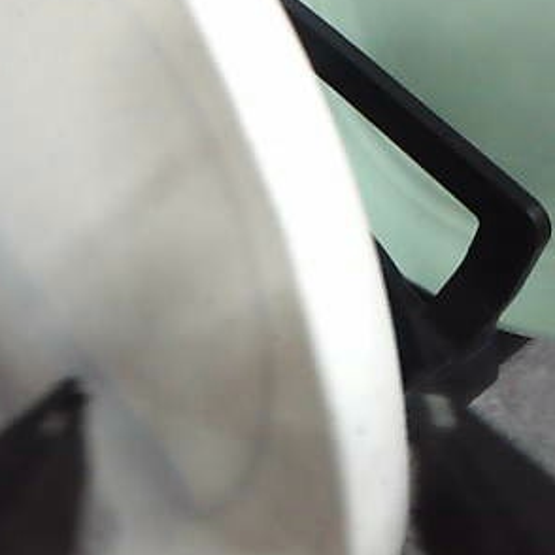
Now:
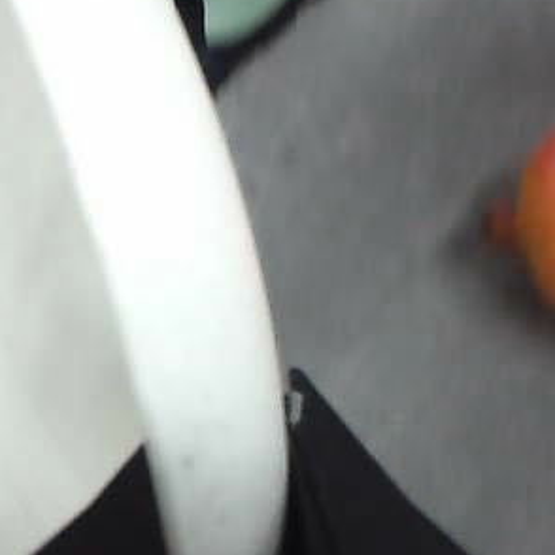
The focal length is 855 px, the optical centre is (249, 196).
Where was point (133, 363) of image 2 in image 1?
moved
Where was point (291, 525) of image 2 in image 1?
on the gripper
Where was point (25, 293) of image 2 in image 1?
out of view
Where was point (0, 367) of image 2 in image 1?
out of view
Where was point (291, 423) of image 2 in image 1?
on the gripper
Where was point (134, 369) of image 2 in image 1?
moved
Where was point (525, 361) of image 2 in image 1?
out of view
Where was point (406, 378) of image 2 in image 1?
out of view
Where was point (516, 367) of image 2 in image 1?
out of view
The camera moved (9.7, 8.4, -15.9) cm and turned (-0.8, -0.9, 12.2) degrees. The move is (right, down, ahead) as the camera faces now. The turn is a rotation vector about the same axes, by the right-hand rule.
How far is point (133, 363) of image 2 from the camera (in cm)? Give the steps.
Match in image 1: it moved, so can't triangulate
Depth ≈ 7.1 cm
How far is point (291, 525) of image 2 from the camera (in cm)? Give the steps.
Match in image 1: it moves with the camera, so can't triangulate
Depth ≈ 10.0 cm
